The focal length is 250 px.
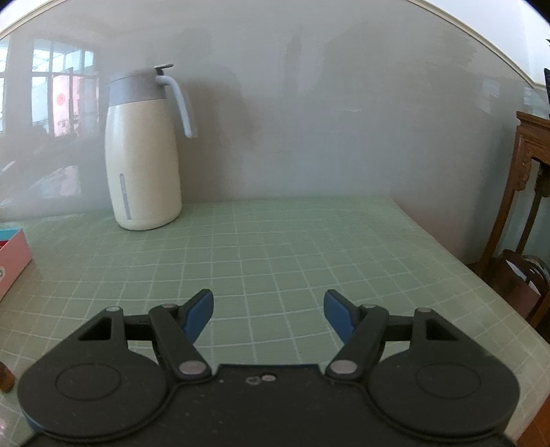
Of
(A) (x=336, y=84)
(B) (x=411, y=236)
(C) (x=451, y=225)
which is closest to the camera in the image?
(B) (x=411, y=236)

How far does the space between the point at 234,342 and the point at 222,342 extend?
10 millimetres

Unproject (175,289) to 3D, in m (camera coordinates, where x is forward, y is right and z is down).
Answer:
(0.277, -0.108, 0.064)

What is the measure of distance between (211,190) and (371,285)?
1.172ft

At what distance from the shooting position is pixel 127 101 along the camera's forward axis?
1.003ft

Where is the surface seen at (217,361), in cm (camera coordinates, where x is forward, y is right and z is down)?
(19.8, -4.5, 10.9)

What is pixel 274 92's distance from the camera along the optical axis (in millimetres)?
439

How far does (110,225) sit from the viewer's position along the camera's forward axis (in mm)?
410

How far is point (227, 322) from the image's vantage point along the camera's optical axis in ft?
0.78

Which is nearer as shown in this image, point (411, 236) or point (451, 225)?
point (411, 236)

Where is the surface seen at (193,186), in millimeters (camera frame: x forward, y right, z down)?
(496, -153, -96)

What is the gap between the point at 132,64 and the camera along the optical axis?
365mm

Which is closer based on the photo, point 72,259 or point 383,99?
point 72,259

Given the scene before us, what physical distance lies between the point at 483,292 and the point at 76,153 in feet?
2.54

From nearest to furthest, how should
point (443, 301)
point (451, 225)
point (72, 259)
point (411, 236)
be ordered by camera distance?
point (443, 301) → point (72, 259) → point (411, 236) → point (451, 225)

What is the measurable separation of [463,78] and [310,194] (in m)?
0.56

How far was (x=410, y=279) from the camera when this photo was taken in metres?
0.30

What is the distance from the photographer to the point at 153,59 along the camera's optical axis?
36.9 centimetres

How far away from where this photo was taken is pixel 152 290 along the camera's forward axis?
0.27 meters

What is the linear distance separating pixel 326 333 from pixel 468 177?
703 millimetres

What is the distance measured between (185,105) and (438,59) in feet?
1.99

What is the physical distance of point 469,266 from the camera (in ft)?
2.44

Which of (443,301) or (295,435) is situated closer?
(295,435)
